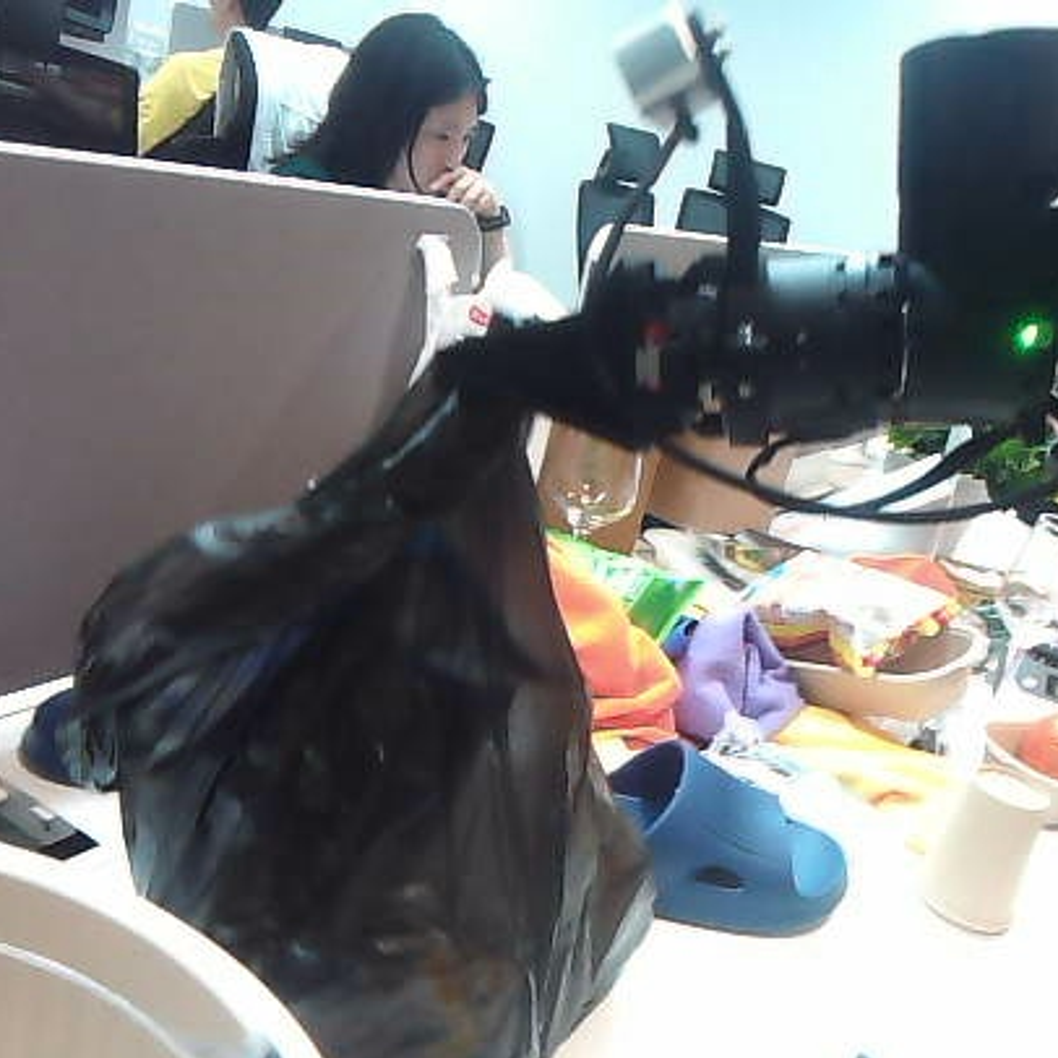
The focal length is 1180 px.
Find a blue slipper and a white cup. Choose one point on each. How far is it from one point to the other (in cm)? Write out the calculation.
Blue slipper: at (733, 837), depth ≈ 74.6 cm
White cup: at (981, 848), depth ≈ 80.8 cm
Offset across the image ≈ 17.3 cm
Depth offset = 80.8 - 74.6 = 6.2 cm
Total distance = √(offset across the image² + depth offset²) = √(17.3² + 6.2²) = 18.4 cm
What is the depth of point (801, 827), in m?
0.806
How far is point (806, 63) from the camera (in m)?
4.576
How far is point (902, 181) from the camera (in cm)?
36.8
